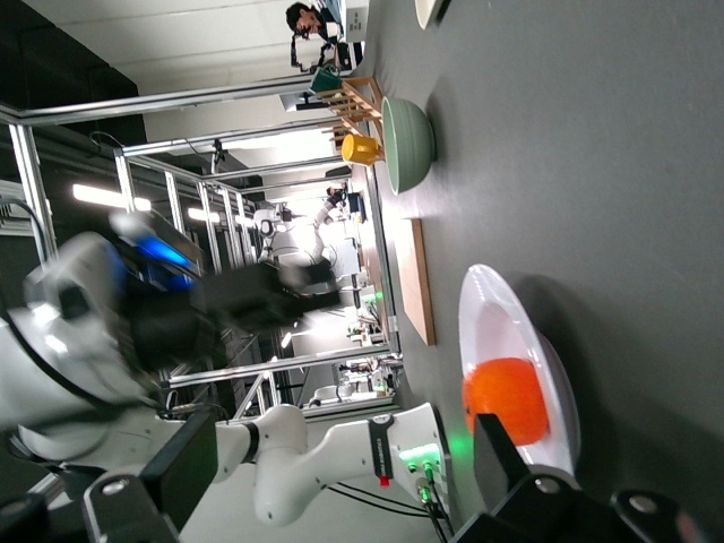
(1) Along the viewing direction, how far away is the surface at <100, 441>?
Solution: Approximately 44.3 centimeters.
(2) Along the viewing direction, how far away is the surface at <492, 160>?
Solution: Approximately 37.8 centimeters.
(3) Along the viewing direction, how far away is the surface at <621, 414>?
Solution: Approximately 23.5 centimeters.
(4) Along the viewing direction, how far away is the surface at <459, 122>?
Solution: Approximately 45.7 centimeters.
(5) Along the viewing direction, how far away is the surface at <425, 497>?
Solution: Approximately 82.0 centimeters.
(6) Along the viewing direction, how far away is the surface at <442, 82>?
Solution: Approximately 50.0 centimeters.
